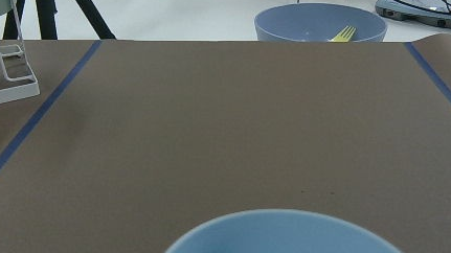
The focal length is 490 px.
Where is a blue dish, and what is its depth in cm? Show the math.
Location: (297, 21)
Edge pixels: (254, 22), (385, 22)
Size in pixels = 385 − 254 = 131 px
True size ≈ 19.7 cm
Distance = focal length × true size / size in pixels = 490 × 19.7 / 131 = 73.7 cm
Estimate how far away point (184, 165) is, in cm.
38.5
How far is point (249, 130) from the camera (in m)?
0.43
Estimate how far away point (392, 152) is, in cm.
40.2
